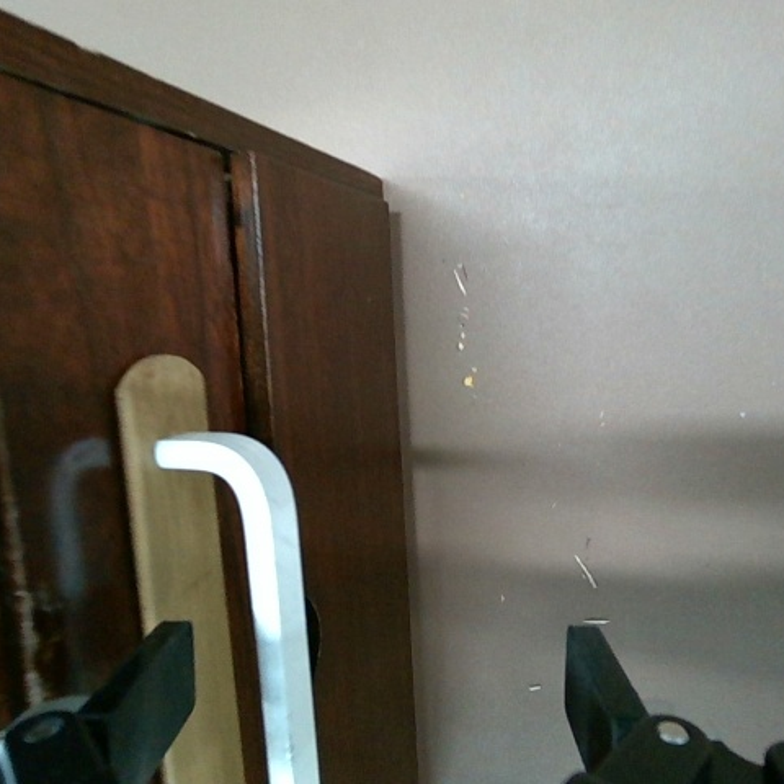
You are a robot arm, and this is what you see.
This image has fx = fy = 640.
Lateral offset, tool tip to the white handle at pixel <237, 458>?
It's 1.3in left.
